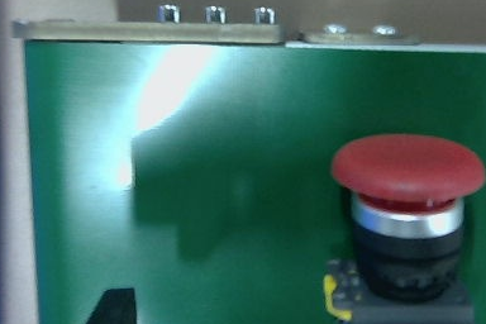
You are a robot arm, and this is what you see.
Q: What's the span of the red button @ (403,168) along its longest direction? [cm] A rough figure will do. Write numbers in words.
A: Four centimetres.
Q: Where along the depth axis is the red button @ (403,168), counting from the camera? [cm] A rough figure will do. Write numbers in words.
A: Seventeen centimetres.
